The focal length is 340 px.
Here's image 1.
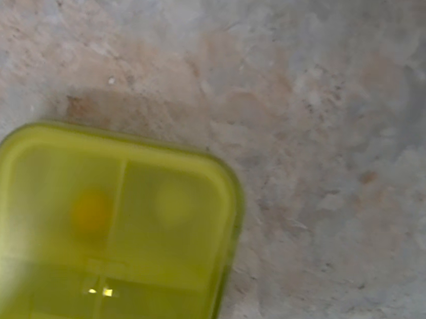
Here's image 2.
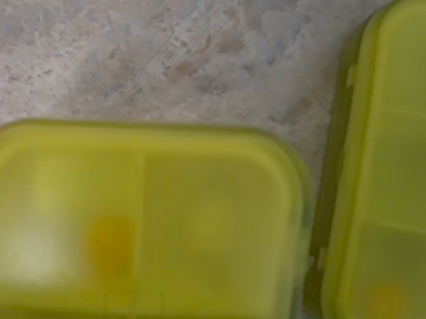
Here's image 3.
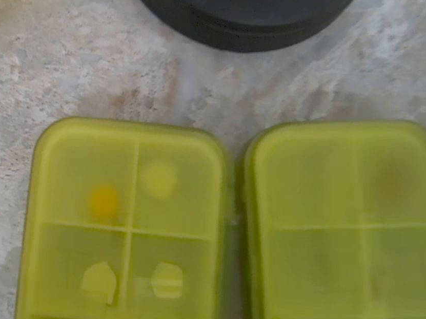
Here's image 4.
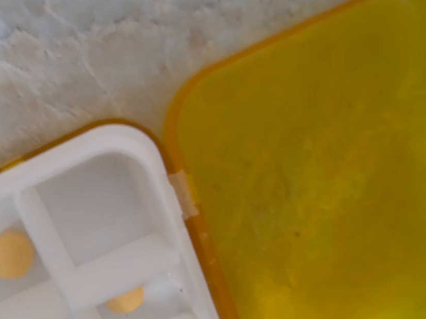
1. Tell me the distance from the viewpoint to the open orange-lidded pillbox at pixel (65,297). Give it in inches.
That's 3.8 inches.
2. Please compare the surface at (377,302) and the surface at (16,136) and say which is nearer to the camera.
The surface at (16,136) is closer.
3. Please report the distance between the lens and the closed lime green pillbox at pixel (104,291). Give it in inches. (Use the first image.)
Its depth is about 3.7 inches.
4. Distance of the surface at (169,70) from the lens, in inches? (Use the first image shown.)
Depth: 4.2 inches.
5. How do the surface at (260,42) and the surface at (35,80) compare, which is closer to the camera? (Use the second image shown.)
The surface at (35,80), it seems.
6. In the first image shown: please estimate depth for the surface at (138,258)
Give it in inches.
The depth is 3.7 inches.
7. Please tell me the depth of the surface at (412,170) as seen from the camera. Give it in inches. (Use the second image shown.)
That's 4.6 inches.
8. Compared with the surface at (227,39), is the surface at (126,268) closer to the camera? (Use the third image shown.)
yes
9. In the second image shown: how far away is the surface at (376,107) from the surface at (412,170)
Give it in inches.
Roughly 0.8 inches in a straight line.
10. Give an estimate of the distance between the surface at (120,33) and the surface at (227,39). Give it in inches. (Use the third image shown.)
About 1.7 inches apart.
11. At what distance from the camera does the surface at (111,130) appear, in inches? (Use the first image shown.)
It's 4.2 inches away.
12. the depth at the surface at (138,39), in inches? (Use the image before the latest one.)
Roughly 5.7 inches.
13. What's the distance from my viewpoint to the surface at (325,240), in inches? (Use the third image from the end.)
Depth: 4.6 inches.
